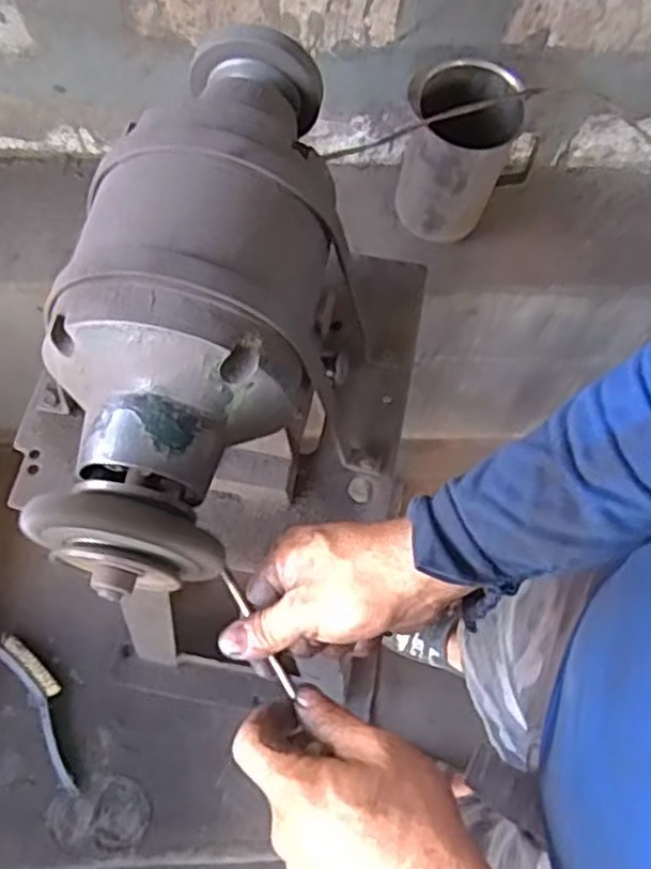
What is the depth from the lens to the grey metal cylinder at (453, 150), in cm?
93.6
